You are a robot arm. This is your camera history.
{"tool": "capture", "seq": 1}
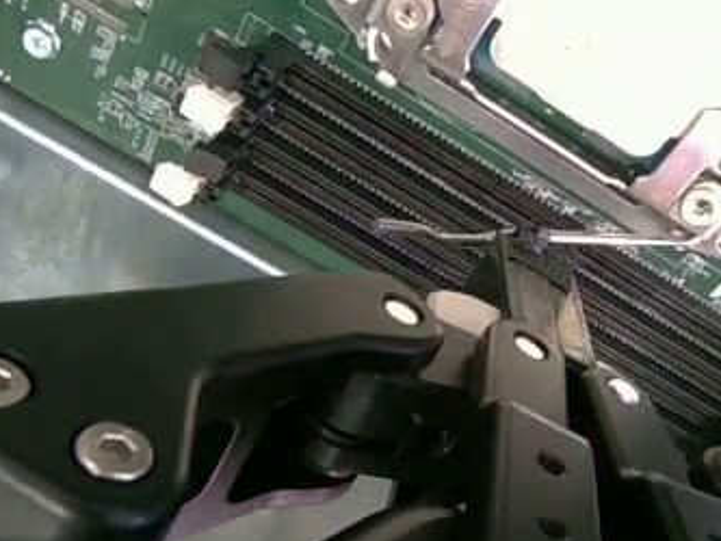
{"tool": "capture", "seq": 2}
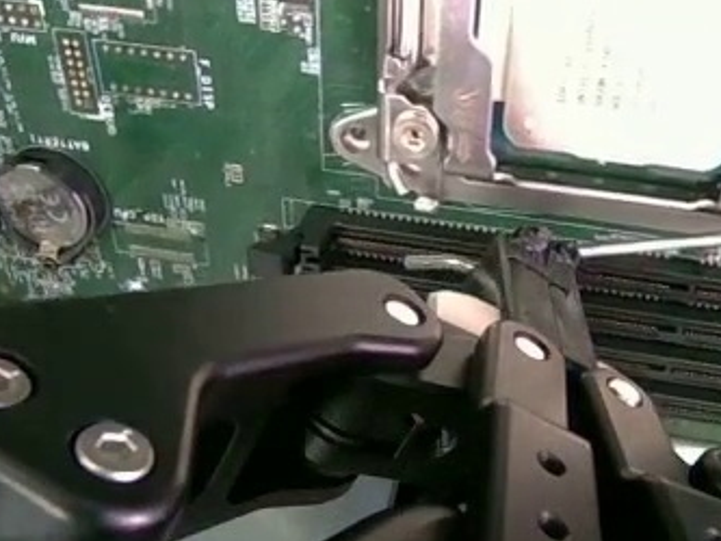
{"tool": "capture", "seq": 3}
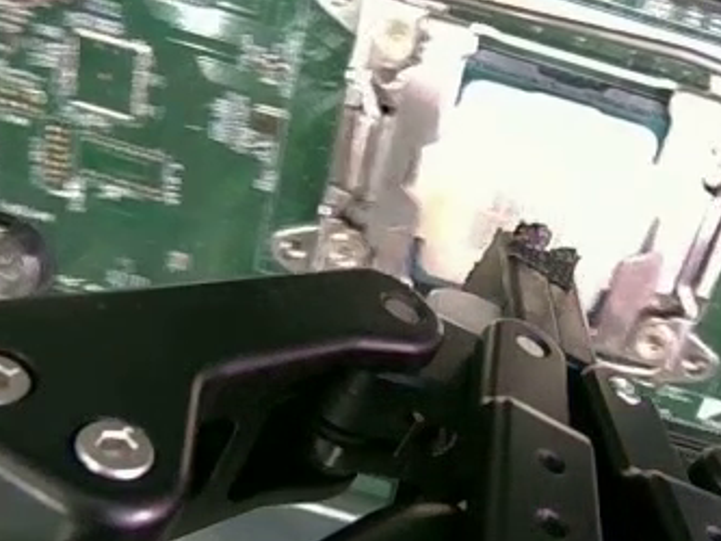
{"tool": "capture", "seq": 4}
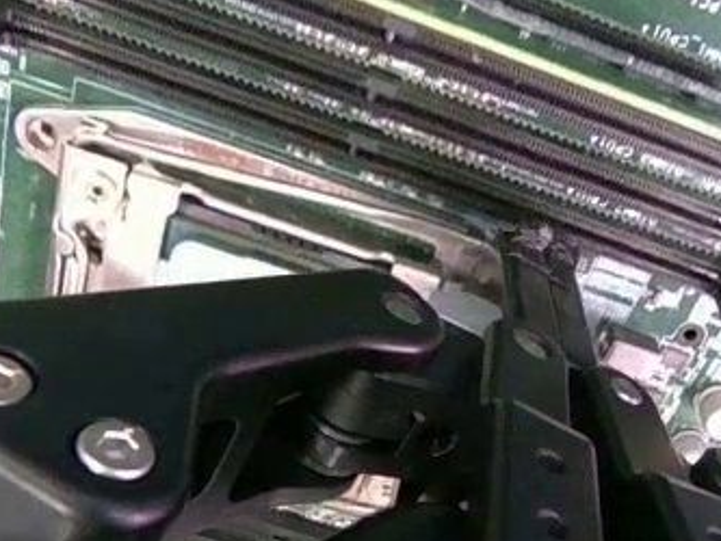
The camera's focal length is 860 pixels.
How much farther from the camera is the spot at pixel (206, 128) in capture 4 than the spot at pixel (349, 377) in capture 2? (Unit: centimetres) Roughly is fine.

5 cm.

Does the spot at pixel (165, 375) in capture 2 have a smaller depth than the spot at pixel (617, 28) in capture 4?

Yes.

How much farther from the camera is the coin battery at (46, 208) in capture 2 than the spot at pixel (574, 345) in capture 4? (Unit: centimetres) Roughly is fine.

6 cm.

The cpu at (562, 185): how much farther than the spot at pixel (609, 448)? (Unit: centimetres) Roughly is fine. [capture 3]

6 cm.

